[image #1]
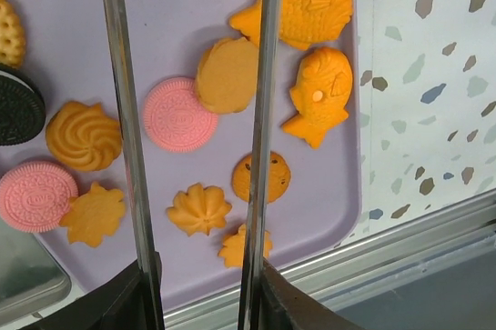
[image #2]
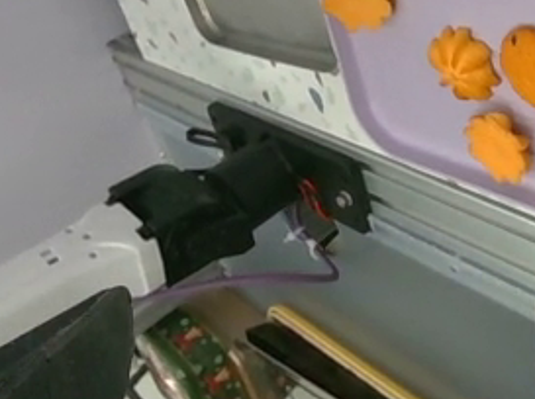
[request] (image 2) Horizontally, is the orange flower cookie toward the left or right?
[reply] right
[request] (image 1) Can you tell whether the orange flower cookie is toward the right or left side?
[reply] left
